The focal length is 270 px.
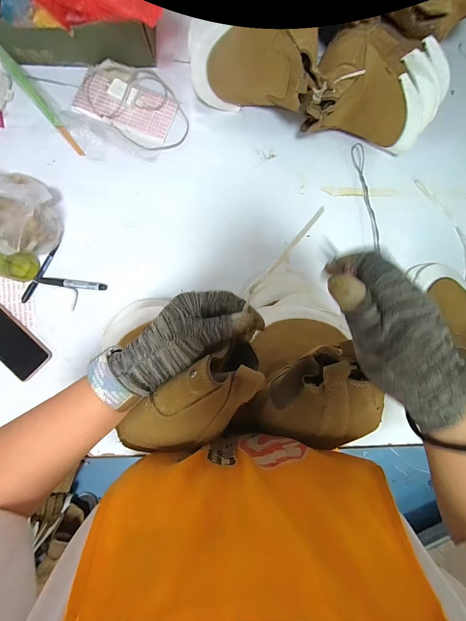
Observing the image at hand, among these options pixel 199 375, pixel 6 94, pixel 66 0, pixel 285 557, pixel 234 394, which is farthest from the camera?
pixel 6 94

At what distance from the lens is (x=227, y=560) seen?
17.8 centimetres

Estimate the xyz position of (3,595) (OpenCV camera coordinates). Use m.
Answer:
(-0.151, 0.188, 0.181)

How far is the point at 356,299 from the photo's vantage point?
203 mm

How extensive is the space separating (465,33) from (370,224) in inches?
23.35

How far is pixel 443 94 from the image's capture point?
1.939ft

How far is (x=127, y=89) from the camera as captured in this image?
614 mm

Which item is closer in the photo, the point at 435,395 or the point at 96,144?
the point at 435,395

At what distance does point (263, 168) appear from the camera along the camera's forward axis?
2.152 feet

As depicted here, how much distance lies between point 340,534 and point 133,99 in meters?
0.829

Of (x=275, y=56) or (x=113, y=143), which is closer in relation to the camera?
(x=275, y=56)

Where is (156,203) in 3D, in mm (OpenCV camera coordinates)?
(-173, -240, 616)

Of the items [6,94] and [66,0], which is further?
[6,94]

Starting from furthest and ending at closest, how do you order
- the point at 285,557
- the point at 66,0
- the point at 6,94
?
the point at 6,94
the point at 66,0
the point at 285,557

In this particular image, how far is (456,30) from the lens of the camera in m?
0.711

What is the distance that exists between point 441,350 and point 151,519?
24.8 centimetres

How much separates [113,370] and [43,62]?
800 mm

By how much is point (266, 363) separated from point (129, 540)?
0.240 meters

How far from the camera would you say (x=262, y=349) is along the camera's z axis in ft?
1.324

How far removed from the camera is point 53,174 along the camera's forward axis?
0.624 metres

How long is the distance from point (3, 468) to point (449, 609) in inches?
12.98

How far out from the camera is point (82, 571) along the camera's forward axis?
7.04 inches

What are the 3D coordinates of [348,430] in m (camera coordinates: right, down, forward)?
(0.130, 0.135, 0.308)
